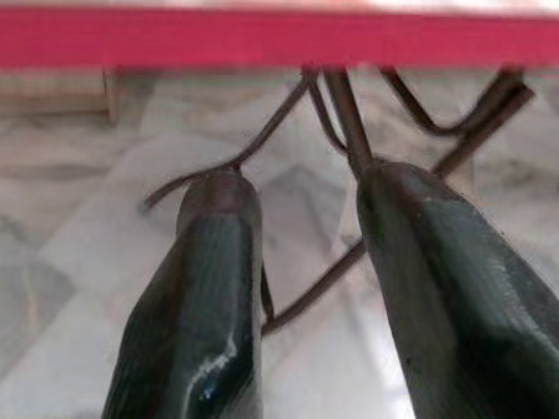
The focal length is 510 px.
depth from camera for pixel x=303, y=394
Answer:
~82.4 cm
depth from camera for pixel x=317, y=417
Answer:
~80.1 cm
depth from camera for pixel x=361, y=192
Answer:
~13.5 cm
